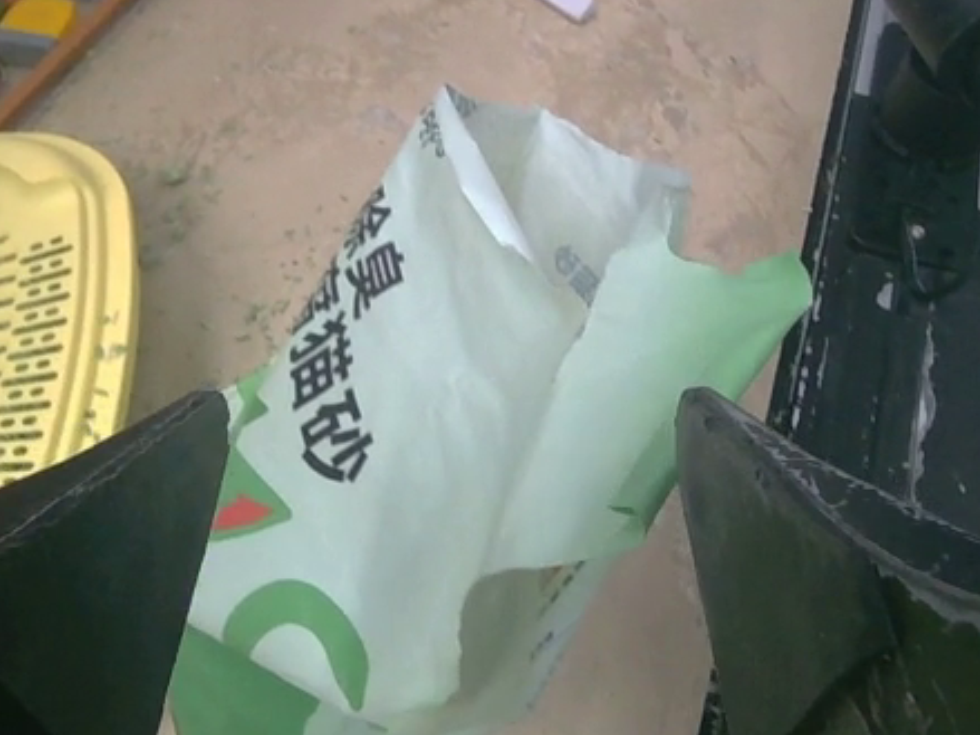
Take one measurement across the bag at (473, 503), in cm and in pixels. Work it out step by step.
Actual size: about 13.0 cm
Opposite edges: (274, 366), (595, 588)
Size in pixels = sqrt((595 - 274)^2 + (588 - 366)^2) = 390 px
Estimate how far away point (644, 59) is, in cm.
60.0
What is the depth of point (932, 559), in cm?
7.7
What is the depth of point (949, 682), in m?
0.063
